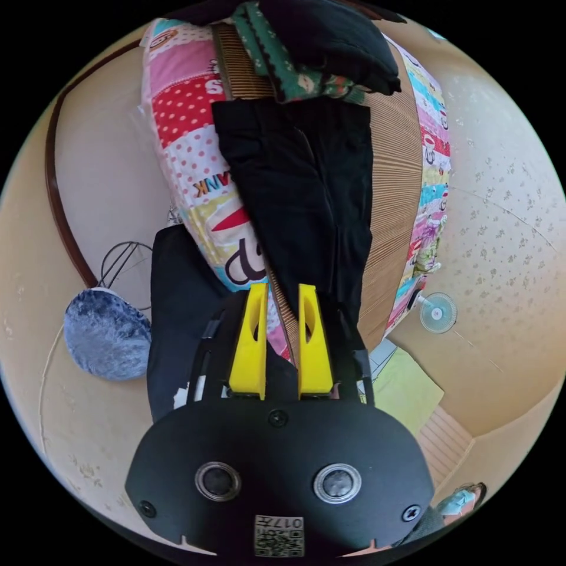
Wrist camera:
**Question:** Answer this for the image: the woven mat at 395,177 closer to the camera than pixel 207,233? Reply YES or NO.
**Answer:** NO

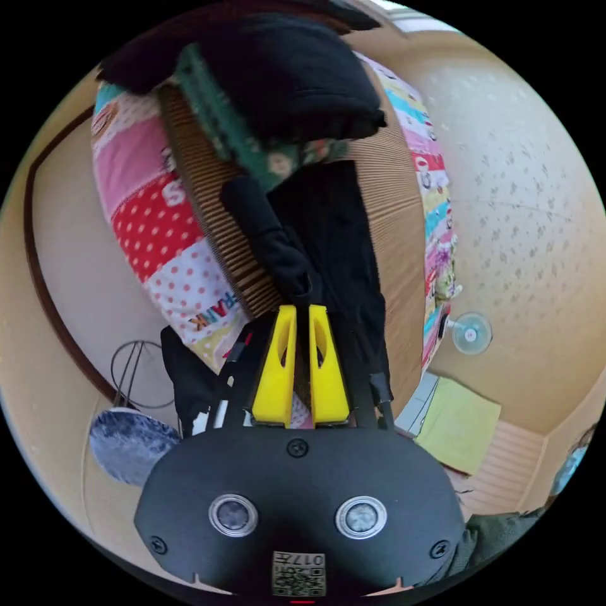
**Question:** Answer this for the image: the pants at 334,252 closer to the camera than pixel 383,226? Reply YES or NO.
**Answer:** YES

